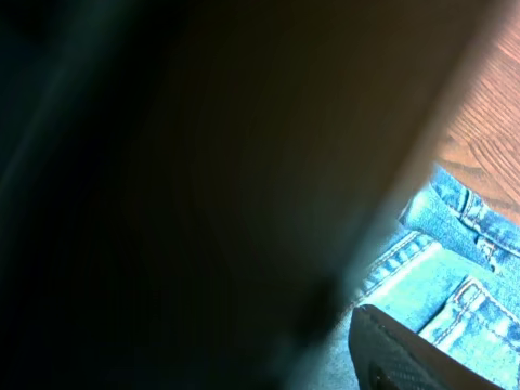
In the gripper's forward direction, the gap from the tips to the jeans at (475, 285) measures 58 mm.
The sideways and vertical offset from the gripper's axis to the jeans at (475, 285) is 110 mm right and 34 mm down.
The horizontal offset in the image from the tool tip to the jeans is 110 mm right.
